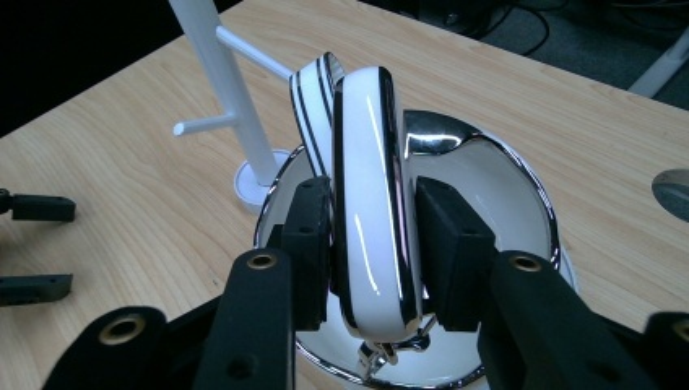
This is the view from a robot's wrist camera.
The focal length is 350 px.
The distance of the chrome bowl at (504,177) from the point at (411,56) is about 0.262 metres.
The camera is separated from the point at (502,314) by 0.064 metres.
The camera sees the chrome bowl at (504,177) at a depth of 0.156 metres.
Along the camera's viewing axis, the point at (212,216) is 0.288 metres out.
In this photo, of the point at (101,158) and the point at (429,220), the one closer to the camera is the point at (429,220).
In camera coordinates, the point at (411,56) has a depth of 0.377 metres.
